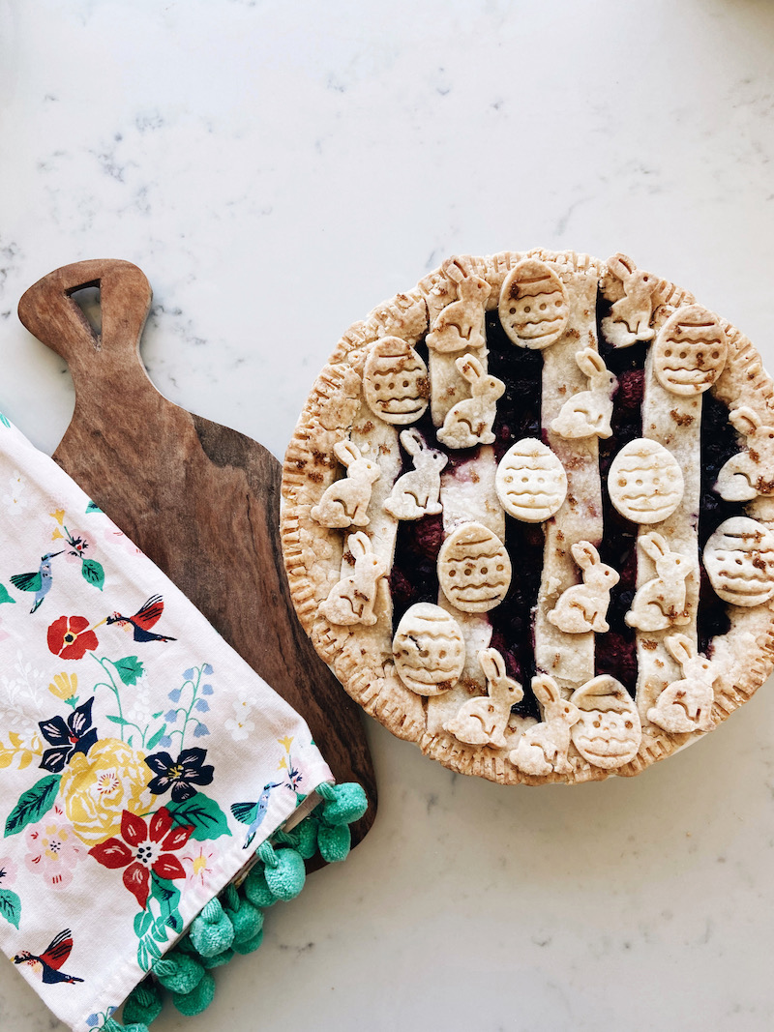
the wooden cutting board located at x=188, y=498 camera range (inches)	20.1
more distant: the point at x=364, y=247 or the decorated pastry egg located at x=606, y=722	point at x=364, y=247
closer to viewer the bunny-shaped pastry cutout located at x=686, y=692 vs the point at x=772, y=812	bunny-shaped pastry cutout located at x=686, y=692
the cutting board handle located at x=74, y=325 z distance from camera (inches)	20.5
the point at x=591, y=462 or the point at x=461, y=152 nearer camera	point at x=591, y=462
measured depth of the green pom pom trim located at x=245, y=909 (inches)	18.6
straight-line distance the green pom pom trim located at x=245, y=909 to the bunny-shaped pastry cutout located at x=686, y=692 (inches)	9.7
